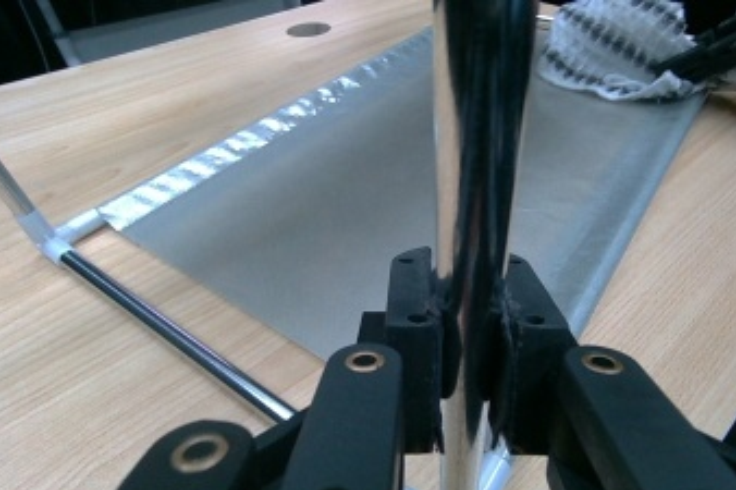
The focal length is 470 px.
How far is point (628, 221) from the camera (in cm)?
26.6
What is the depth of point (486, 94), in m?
0.06
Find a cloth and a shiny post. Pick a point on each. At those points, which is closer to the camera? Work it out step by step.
Cloth: at (612, 35), depth ≈ 37.2 cm
Shiny post: at (484, 27), depth ≈ 6.0 cm
Comparison: 6.0 < 37.2
Closer to the camera: shiny post
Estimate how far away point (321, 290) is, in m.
0.23
